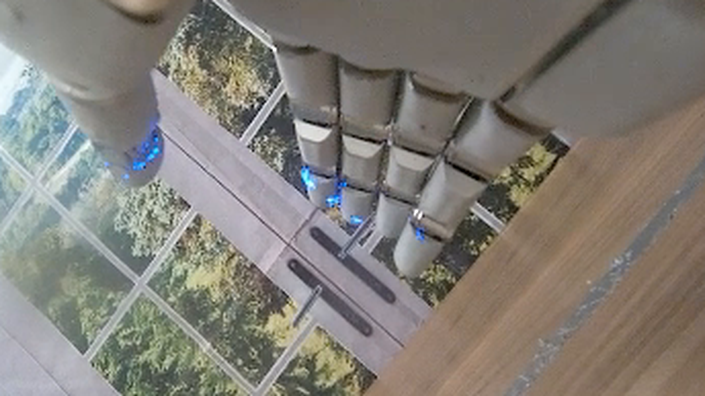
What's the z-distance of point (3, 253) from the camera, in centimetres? 55.8 centimetres
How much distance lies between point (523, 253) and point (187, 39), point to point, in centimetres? 45.2 centimetres
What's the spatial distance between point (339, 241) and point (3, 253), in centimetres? 44.7 centimetres
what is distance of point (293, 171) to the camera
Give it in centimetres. 55.8 centimetres
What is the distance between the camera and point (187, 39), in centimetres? 56.4 centimetres
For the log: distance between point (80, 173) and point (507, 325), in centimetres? 52.2 centimetres
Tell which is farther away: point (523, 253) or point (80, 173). point (80, 173)
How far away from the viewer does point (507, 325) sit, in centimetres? 36.3 centimetres
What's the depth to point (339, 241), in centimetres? 55.5 centimetres
